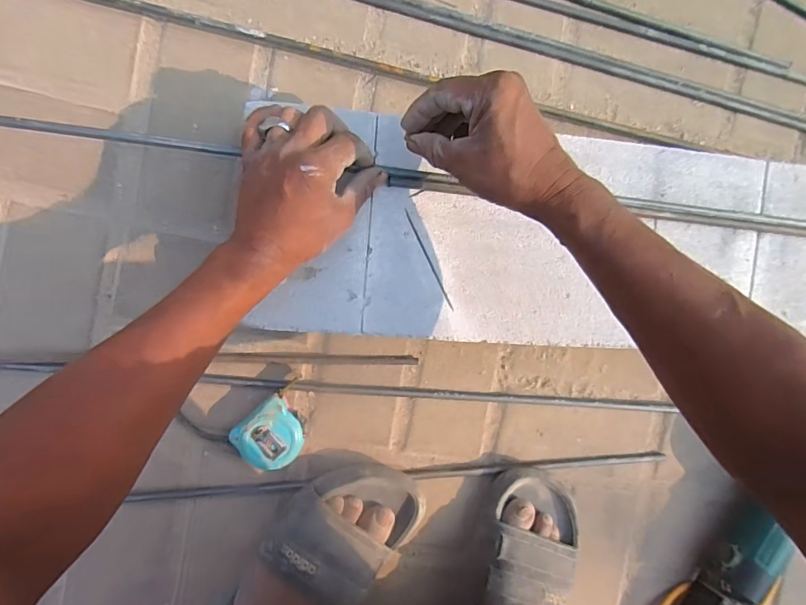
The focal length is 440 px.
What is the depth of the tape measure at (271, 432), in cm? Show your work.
Edge pixels: (242, 459), (296, 416)
Physical span ≈ 7.2 cm
Span in the image = √((296 − 242)² + (459 − 416)²) = 69 px
Depth = focal length × physical span ÷ span in the image = 440 × 7.2 ÷ 69 = 45.9 cm
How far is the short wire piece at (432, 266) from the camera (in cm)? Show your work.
Edge pixels: (405, 208), (454, 310)
Physical span ≈ 10.7 cm
Span in the image = √((454 − 405)² + (310 − 208)²) = 113 px
Depth = focal length × physical span ÷ span in the image = 440 × 10.7 ÷ 113 = 41.7 cm
